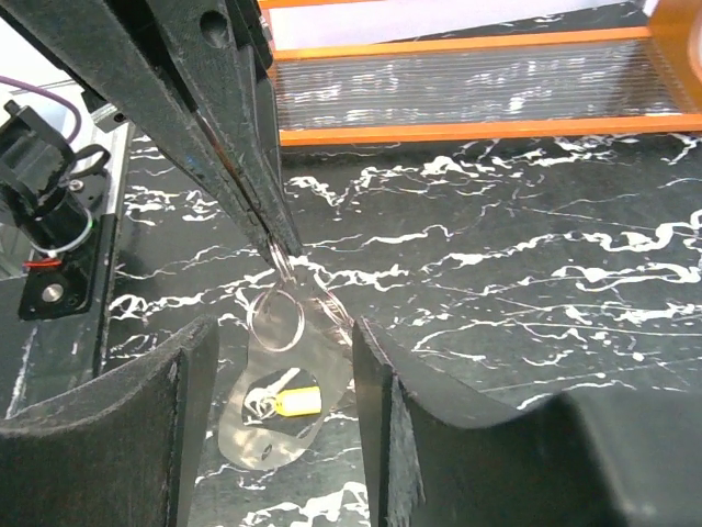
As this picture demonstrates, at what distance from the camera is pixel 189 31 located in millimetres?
128

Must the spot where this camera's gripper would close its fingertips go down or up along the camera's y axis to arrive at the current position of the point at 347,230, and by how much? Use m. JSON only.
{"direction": "up", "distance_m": 0.053}

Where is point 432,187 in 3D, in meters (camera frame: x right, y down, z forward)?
(0.085, -0.080, 0.513)

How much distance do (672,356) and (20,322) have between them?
57.5cm

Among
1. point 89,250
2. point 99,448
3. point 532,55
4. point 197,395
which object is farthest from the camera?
point 532,55

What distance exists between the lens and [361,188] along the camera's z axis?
1.693 feet

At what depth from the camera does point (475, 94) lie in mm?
591

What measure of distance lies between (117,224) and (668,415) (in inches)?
21.55

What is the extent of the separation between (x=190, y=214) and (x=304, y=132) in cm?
15.9

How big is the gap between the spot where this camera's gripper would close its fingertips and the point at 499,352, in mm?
297

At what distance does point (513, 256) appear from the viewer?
0.46m

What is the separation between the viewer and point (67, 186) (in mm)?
442

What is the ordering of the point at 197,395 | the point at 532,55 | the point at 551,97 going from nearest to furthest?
the point at 197,395, the point at 551,97, the point at 532,55

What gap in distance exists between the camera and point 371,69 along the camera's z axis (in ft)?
2.06

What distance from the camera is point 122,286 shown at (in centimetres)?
45.1

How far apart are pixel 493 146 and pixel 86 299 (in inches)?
17.99

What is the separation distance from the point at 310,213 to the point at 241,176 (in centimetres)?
34.5

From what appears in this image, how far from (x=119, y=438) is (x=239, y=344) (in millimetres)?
357

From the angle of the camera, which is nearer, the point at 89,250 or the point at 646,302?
the point at 646,302

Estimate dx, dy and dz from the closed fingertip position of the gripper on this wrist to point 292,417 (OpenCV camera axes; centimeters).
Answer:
(-2.6, 10.3, 22.7)

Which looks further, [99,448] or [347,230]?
[347,230]

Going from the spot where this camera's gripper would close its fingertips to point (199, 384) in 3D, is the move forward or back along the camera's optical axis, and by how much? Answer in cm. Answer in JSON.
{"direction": "back", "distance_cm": 3.4}

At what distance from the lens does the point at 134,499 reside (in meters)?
0.07

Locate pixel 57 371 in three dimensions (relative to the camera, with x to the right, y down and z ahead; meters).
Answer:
(-0.264, 0.097, 0.402)

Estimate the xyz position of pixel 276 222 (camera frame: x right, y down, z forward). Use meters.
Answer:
(-0.026, -0.014, 0.162)

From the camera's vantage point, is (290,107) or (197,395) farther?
(290,107)

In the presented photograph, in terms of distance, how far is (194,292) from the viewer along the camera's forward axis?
445 mm
